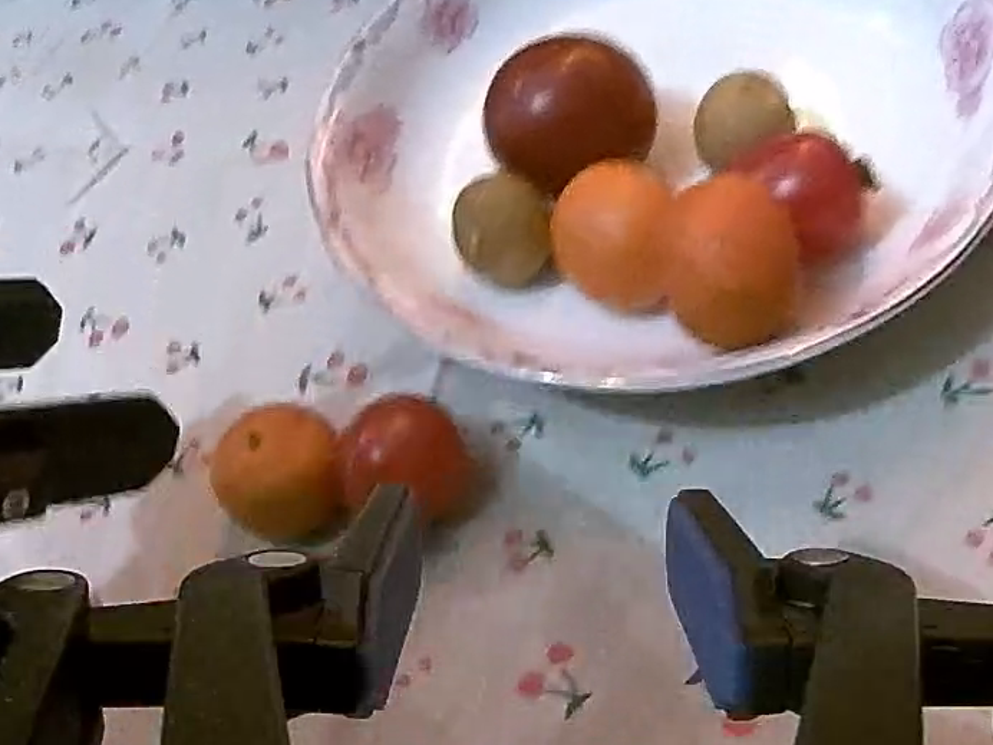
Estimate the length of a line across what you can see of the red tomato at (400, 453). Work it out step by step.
Actual span ≈ 3.1 cm
Opposite edges: (341, 440), (482, 472)
Span in the image = √((482 − 341)² + (472 − 440)²) = 145 px
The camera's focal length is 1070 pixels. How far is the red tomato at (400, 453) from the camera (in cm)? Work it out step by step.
Depth = focal length × actual span ÷ span in the image = 1070 × 3.1 ÷ 145 = 22.9 cm
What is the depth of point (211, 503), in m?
0.246
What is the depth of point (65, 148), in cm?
34.6
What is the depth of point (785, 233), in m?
0.204
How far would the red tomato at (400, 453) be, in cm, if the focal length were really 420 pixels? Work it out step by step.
Depth = focal length × actual span ÷ span in the image = 420 × 3.1 ÷ 145 = 9.0 cm
